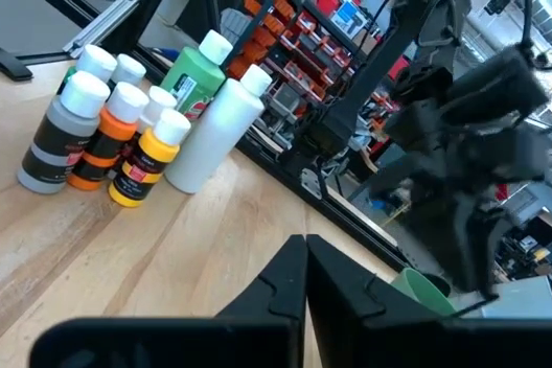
Using the usual image convention with the origin at the top-left corner, which has a greater row index: the green cup at x=428, y=294 or the white bottle at x=228, y=118?
the green cup

If the camera image were flipped horizontally, on which side of the green cup at x=428, y=294 would the white bottle at x=228, y=118 appear, right or left?
right

If the green cup at x=428, y=294 swapped spots with whatever lies at the centre of the frame, would the green cup at x=428, y=294 head right or left?
left

